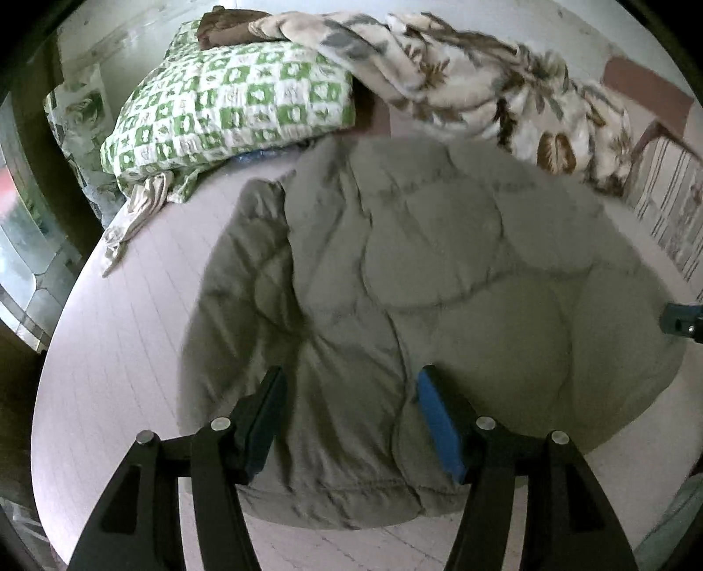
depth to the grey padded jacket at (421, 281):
15 centimetres
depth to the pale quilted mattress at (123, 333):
25 centimetres
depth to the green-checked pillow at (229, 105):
30 centimetres
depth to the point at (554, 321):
12 centimetres
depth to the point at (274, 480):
10 centimetres
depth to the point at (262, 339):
15 centimetres
